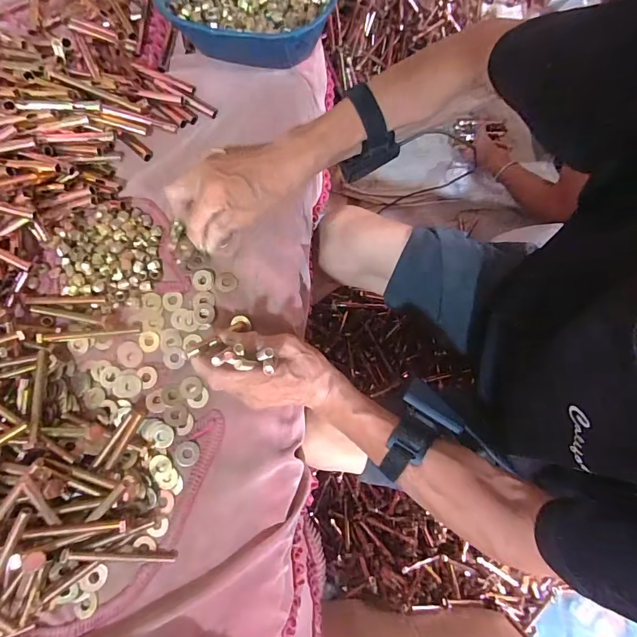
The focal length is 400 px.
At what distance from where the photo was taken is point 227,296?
460mm

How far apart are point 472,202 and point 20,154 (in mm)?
864

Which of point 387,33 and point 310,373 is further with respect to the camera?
point 387,33

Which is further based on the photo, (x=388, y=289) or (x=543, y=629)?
(x=543, y=629)

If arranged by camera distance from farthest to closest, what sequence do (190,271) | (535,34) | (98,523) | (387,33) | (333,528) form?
(387,33), (333,528), (190,271), (98,523), (535,34)

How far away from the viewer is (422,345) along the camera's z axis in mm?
727

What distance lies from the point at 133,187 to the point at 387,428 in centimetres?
41.2

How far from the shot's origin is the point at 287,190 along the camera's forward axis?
427 mm

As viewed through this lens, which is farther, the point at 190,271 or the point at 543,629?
the point at 543,629

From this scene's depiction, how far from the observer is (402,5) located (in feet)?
2.89

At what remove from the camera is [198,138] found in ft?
1.64

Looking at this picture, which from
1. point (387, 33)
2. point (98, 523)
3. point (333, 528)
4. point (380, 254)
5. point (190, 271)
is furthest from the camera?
point (387, 33)

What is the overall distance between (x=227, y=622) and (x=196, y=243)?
390 mm

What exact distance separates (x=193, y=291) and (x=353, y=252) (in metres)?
0.24

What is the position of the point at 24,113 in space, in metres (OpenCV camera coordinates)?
(-0.324, -0.226, 0.439)

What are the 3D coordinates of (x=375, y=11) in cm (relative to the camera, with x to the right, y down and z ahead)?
(12.6, -67.5, 87.6)

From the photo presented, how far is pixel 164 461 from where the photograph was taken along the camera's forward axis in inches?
16.82

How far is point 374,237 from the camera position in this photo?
0.59 metres

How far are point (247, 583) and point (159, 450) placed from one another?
0.16 meters

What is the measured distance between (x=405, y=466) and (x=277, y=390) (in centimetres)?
14.1

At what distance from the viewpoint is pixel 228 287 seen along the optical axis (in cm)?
46.4

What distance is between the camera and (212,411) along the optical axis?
43.8 cm

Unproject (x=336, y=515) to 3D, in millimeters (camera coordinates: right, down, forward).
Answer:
(37, 398, 805)
